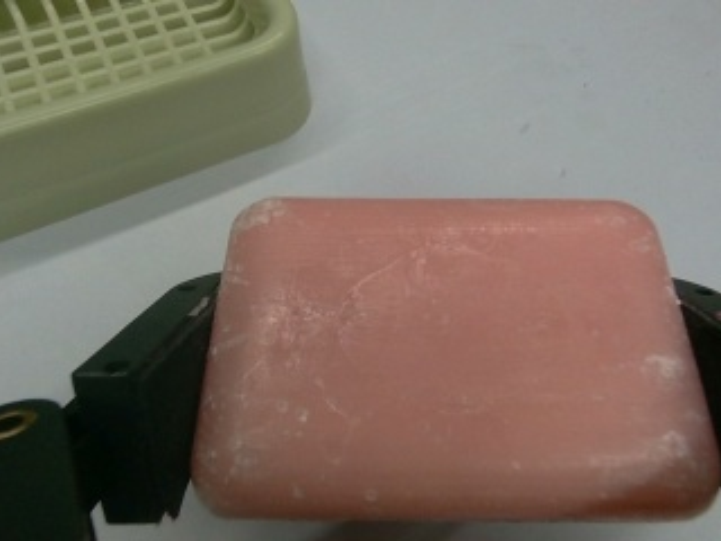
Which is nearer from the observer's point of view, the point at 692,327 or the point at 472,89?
the point at 692,327

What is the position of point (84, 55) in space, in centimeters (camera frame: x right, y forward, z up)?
(-8.6, 15.7, 6.7)

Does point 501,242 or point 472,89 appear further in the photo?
point 472,89

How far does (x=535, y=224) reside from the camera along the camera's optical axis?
79 mm

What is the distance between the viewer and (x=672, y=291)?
7.5cm

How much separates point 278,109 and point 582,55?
12.6 centimetres

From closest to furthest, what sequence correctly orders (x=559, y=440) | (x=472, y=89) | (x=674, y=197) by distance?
(x=559, y=440) < (x=674, y=197) < (x=472, y=89)

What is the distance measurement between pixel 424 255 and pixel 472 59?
0.139m

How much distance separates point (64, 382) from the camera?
0.411ft

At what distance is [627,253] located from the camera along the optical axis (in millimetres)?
76

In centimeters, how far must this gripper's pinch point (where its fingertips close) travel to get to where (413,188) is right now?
5.5

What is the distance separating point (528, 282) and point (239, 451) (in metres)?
0.048

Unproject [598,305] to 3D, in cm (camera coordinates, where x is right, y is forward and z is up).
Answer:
(3.6, 7.2, -0.5)

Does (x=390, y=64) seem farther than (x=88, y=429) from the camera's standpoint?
Yes

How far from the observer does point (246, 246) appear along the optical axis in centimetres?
8.1

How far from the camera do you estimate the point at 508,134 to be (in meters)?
0.169

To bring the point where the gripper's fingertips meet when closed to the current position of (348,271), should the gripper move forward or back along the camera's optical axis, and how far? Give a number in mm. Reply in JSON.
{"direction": "back", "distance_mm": 36}

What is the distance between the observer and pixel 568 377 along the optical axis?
0.068 meters

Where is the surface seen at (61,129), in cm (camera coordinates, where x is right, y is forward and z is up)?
(-7.5, 12.7, 3.6)

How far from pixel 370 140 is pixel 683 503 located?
133mm

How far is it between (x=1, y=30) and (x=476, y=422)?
0.192m

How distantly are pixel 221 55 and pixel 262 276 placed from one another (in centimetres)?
8.6

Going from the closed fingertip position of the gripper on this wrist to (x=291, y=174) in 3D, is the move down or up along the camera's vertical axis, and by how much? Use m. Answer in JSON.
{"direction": "up", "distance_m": 0.038}

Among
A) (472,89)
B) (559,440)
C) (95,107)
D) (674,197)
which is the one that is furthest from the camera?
(472,89)

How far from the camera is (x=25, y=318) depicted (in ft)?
0.436

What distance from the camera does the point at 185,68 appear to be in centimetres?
13.3

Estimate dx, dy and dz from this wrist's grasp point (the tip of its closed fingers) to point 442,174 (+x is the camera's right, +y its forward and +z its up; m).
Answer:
(0.011, 0.047, 0.039)
